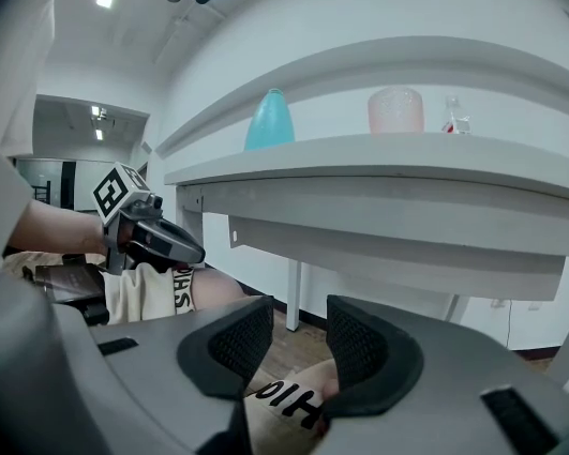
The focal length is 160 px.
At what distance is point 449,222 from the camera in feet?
0.294

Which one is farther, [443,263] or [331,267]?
[331,267]

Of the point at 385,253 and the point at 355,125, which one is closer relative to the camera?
the point at 385,253

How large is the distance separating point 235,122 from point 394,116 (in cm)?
135.6

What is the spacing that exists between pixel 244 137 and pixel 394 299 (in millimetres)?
1373

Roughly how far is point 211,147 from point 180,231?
1.453 meters

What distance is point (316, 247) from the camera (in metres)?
0.222

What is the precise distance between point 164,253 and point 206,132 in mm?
1713

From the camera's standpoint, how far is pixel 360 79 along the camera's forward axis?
583 mm

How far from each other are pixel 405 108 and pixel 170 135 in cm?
253.0

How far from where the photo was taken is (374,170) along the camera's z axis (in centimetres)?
10.4

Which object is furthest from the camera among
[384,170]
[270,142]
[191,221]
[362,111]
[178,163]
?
[178,163]

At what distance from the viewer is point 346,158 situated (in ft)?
0.337

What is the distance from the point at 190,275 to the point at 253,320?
6.80 inches

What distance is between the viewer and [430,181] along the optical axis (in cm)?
9.4

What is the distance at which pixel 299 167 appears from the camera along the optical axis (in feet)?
0.411

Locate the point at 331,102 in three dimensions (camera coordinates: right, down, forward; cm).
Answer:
(23.8, -66.1, 69.3)

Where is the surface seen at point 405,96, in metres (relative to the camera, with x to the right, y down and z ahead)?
(0.138, -0.152, 0.124)

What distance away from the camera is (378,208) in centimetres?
12.1

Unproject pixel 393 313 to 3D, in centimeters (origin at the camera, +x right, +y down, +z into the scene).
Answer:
(6.3, 5.2, 7.8)

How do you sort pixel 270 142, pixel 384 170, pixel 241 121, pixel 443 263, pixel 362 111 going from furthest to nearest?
pixel 241 121, pixel 362 111, pixel 270 142, pixel 443 263, pixel 384 170

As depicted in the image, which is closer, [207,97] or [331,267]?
[331,267]

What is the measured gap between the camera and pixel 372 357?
0.064m
